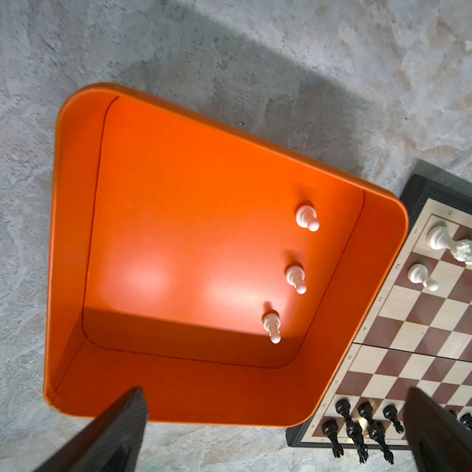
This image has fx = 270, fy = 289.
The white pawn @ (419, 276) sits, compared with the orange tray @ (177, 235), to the right in the photo.
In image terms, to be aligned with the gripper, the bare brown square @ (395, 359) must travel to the left.
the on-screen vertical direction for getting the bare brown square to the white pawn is up
